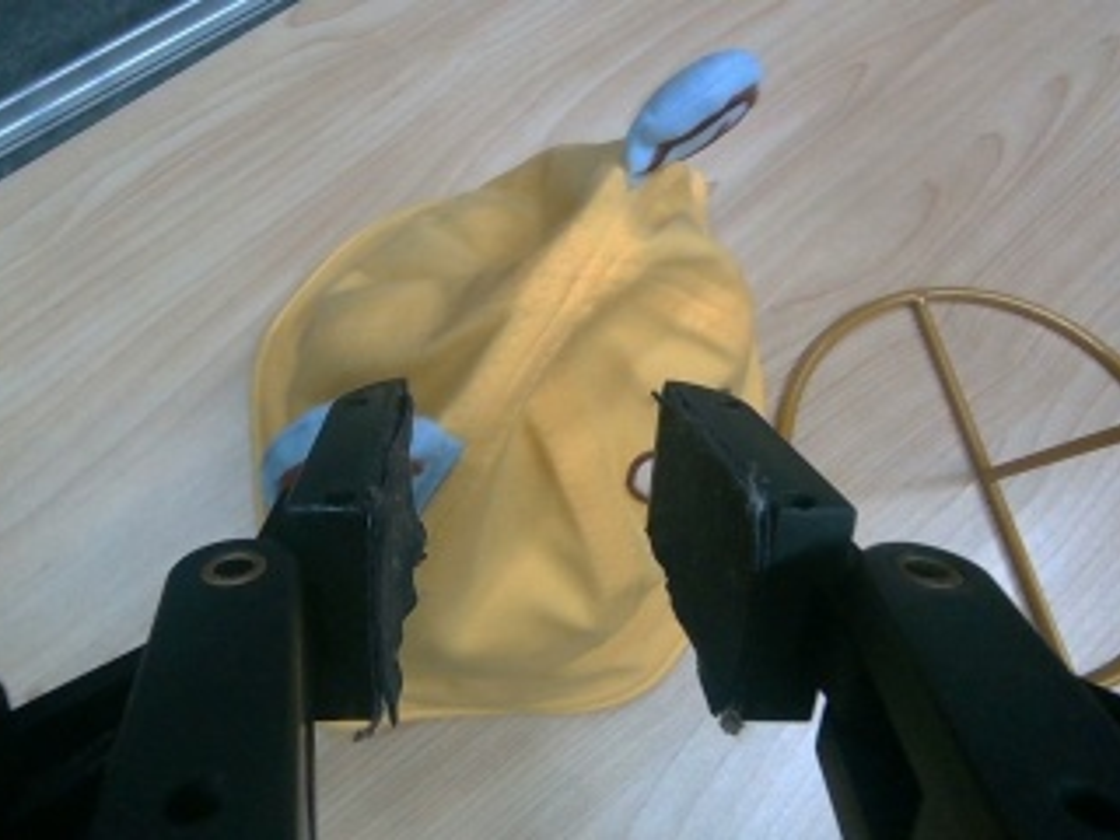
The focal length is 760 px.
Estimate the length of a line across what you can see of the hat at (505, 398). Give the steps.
Real size ~ 17.3 cm
Edges: (477, 190), (548, 710)
Size in pixels = sqrt((548 - 477)**2 + (710 - 190)**2) = 525 px
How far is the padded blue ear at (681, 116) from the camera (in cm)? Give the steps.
Real size ~ 3.4 cm
Edges: (625, 153), (757, 66)
Size in pixels = sqrt((757 - 625)**2 + (153 - 66)**2) = 158 px
Depth = focal length * real size / size in pixels = 760 * 3.4 / 158 = 16.4 cm
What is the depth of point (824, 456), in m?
0.292
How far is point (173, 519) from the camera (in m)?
0.282
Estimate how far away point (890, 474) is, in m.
0.290
